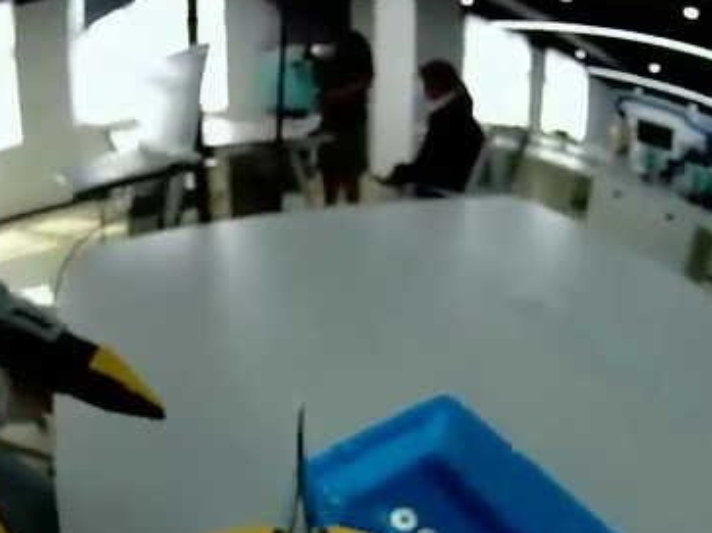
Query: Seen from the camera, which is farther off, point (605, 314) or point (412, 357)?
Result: point (605, 314)
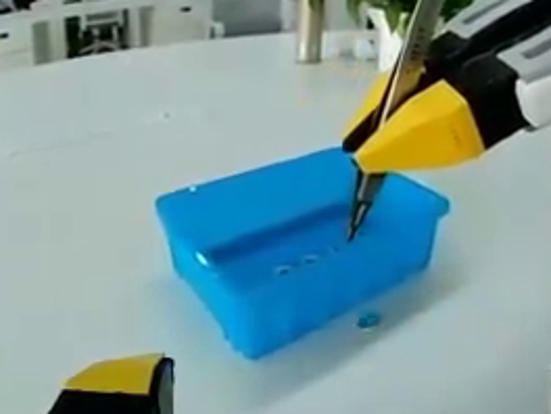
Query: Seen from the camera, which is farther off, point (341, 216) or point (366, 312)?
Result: point (341, 216)
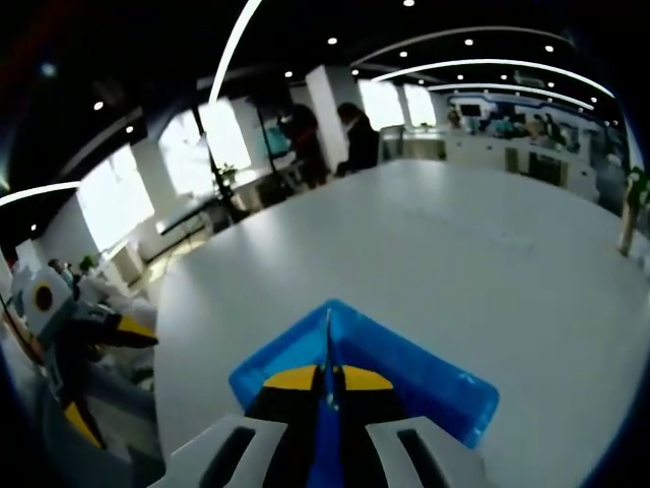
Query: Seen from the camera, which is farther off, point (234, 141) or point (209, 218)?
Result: point (234, 141)
